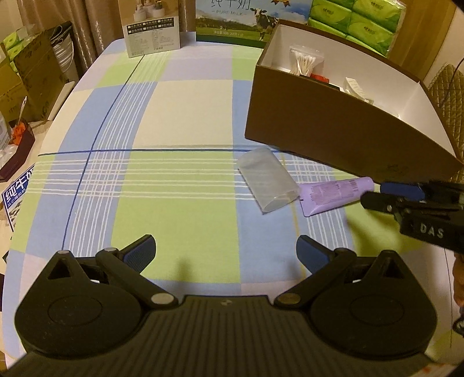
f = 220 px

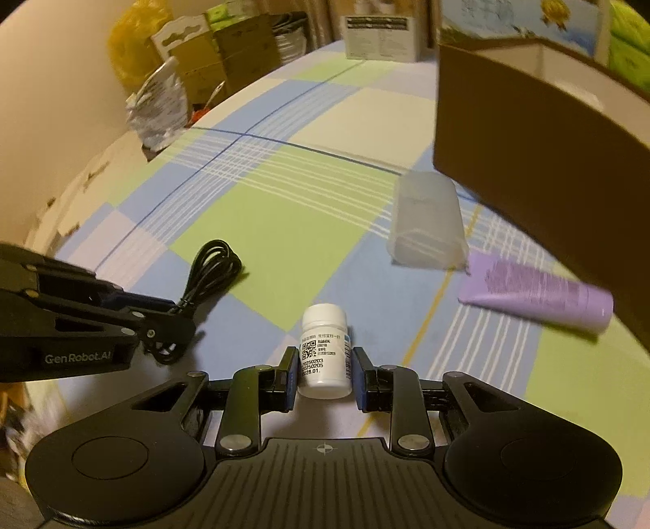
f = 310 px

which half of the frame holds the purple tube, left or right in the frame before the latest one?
Right
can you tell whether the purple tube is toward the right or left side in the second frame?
Right
